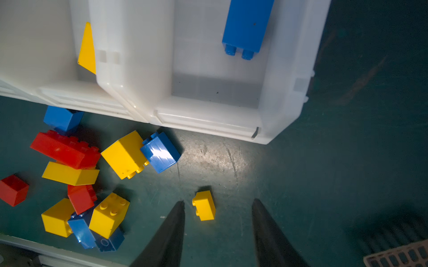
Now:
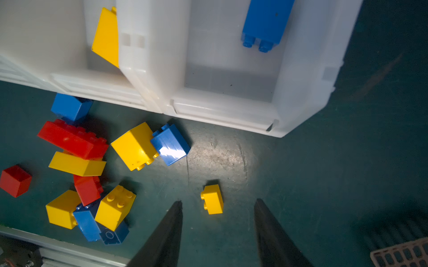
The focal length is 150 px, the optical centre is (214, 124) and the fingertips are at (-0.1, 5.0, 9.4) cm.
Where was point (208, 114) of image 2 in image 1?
[193, 122]
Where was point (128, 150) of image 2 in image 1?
[118, 159]
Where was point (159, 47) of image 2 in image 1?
[136, 62]
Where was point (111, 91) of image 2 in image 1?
[97, 103]
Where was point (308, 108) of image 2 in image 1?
[284, 118]
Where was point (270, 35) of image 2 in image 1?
[249, 44]
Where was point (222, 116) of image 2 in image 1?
[207, 124]
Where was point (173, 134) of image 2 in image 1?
[162, 142]
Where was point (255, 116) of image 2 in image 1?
[238, 124]
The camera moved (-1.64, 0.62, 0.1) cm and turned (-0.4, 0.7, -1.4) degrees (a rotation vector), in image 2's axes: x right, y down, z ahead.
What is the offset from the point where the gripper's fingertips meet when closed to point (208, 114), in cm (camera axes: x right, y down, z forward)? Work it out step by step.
Same point in image 1: (193, 122)
Lens distortion: small
Without the rotation = (193, 122) rotated by (0.4, -0.7, 1.4) degrees = (191, 120)
Parallax in x = 191 - 208 = -17 px
Pixels from centre = 191 - 214 = -23 px
Depth = (focal length * move right - pixels from centre * move ahead) / parallax = (150 * (-1.64) - (-23) * 0.1) / (-17) = (-246 - (-2.3)) / (-17) = -243.7 / (-17) = 14.3 cm
Right of the camera = (x - centre x) * depth / focal length = (208 - 214) * 14.3 / 150 = -0.6 cm
Down from the camera = (y - centre y) * depth / focal length = (114 - 124) * 14.3 / 150 = -1.0 cm
Offset = (right, down, depth) - fingertips = (-0.6, -1.0, 14.3) - (-0.1, 5.0, 9.4) = (-0.5, -6.0, 4.9) cm
Between the fingers? no
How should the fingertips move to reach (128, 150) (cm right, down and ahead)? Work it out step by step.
Same point in image 1: (118, 159)
Lens distortion: small
Without the rotation = (118, 159) rotated by (0.4, -0.7, 1.4) degrees = (115, 156)
Parallax in x = 115 - 128 = -13 px
Pixels from centre = 115 - 214 = -99 px
Depth = (focal length * move right - pixels from centre * move ahead) / parallax = (150 * (-1.64) - (-99) * 0.1) / (-13) = (-246 - (-9.9)) / (-13) = -236.1 / (-13) = 18.2 cm
Right of the camera ~ -10.4 cm
Down from the camera ~ 3.0 cm
Offset = (right, down, depth) - fingertips = (-10.4, 3.0, 18.2) - (-0.1, 5.0, 9.4) = (-10.3, -2.0, 8.8) cm
Between the fingers? no
